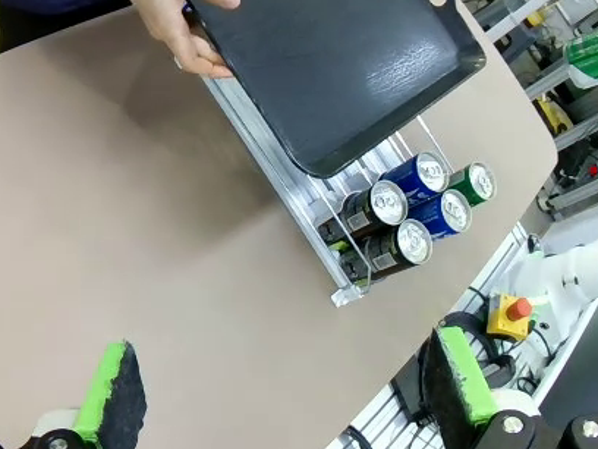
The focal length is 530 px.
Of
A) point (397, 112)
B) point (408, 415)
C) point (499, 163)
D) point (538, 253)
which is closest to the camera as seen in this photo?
point (397, 112)

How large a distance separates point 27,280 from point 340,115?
14.23 inches

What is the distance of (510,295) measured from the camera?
104.8 centimetres

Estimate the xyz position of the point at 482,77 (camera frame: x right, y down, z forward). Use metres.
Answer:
(0.373, -0.288, 0.996)

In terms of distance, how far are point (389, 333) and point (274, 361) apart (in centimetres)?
17.4

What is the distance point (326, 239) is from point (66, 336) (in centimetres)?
33.2

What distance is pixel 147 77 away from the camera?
0.613 m

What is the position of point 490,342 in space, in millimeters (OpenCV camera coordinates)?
(378, 232, 987)

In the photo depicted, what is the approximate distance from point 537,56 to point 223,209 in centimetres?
293.3

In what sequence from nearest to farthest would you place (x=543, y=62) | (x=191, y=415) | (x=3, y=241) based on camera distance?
(x=3, y=241)
(x=191, y=415)
(x=543, y=62)

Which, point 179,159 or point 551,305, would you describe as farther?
point 551,305

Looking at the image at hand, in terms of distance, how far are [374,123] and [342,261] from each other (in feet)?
0.602

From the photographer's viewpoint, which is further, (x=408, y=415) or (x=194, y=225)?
(x=408, y=415)

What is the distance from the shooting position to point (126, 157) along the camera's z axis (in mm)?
572

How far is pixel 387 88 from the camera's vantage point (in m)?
0.586

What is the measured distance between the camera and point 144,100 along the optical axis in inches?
23.74

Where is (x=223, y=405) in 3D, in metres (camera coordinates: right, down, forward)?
(-0.079, 0.197, 0.551)

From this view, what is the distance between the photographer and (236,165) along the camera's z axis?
643mm

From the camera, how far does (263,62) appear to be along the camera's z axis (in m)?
0.499

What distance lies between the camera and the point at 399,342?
2.285 ft

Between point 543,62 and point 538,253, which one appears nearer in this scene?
point 538,253

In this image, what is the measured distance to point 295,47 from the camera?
526mm

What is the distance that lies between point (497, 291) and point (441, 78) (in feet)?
1.839
